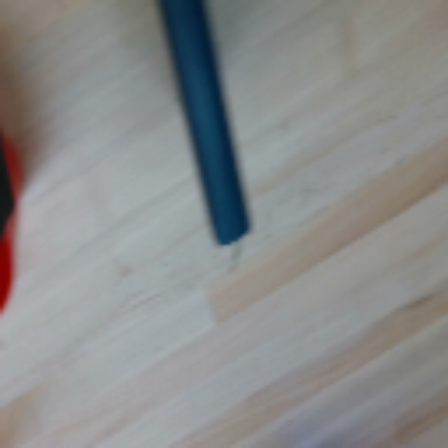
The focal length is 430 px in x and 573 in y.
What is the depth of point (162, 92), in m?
0.32
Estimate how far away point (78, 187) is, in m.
0.33
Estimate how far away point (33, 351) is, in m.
0.36
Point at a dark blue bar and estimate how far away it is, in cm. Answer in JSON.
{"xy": [204, 113], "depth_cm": 18.7}
